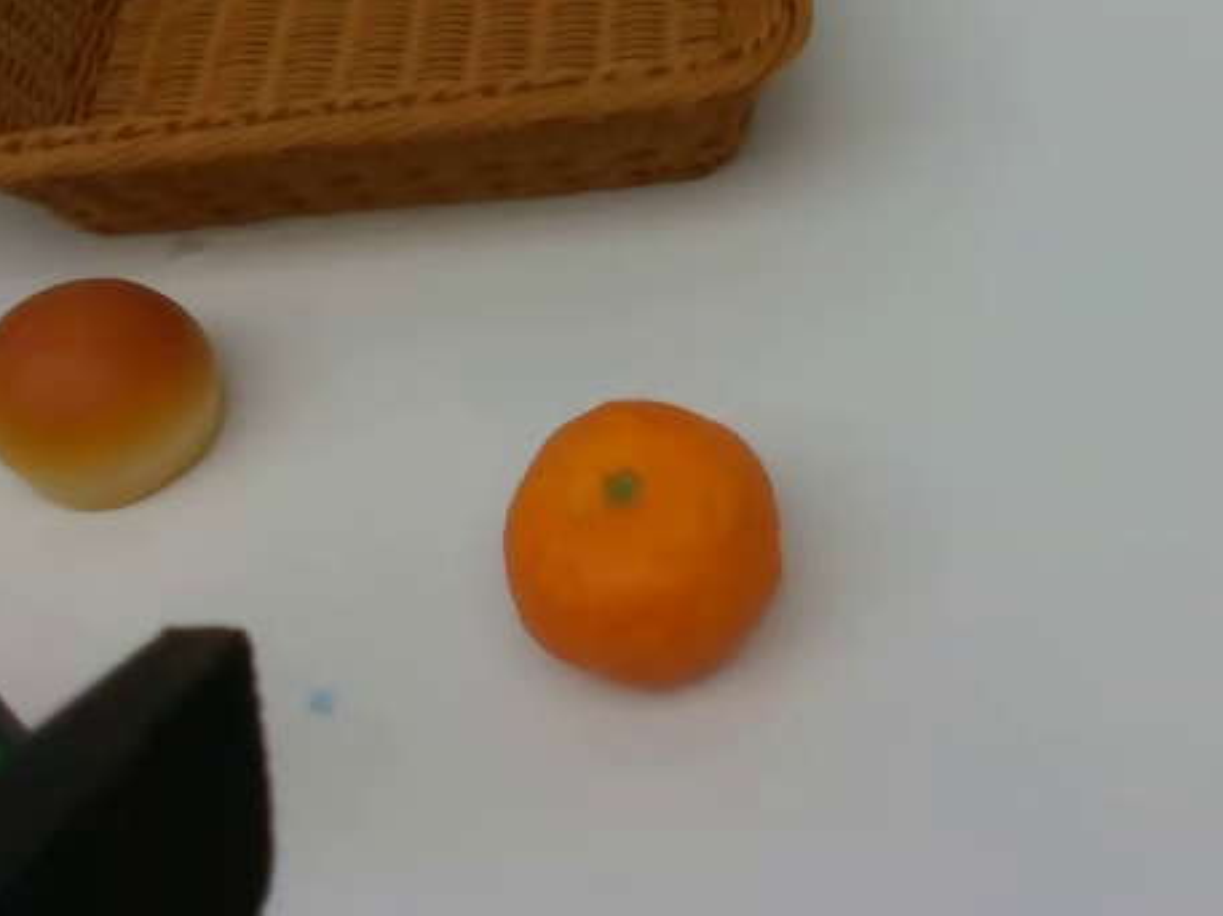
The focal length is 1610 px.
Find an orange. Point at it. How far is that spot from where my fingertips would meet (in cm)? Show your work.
Where the fingertips would meet: at (818, 699), depth ≈ 12.0 cm
Orange: at (643, 555), depth ≈ 39.4 cm
Ahead = object depth − fingertip depth = 39.4 − 12.0 = 27.4 cm
Right of the fingertips ≈ -3.2 cm
Down from the fingertips ≈ 3.5 cm
Distance = √(ahead² + right² + down²) = √(27.4² + (-3.2)² + 3.5²) = 27.8 cm
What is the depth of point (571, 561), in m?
0.396
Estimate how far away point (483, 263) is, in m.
0.535
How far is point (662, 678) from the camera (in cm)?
40.9
